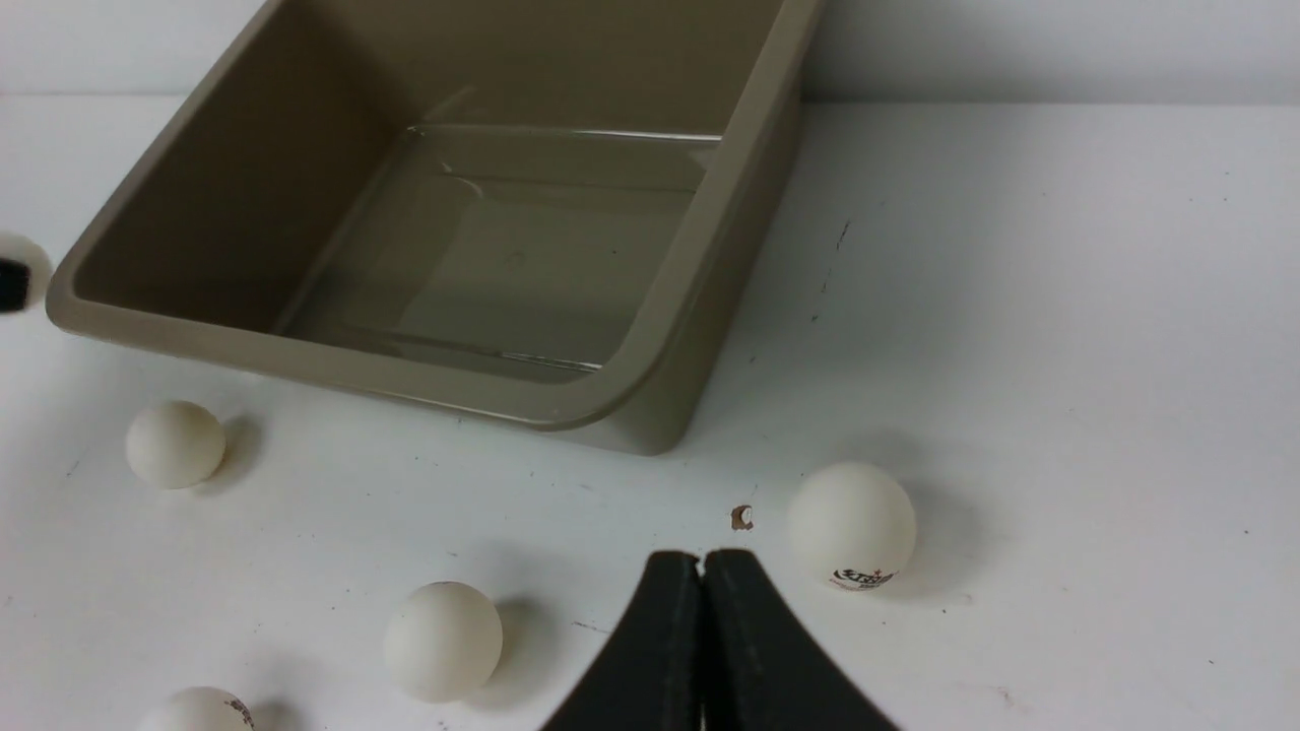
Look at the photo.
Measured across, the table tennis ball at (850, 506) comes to 3.9 centimeters.
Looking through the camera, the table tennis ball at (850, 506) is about 27.7 centimeters away.
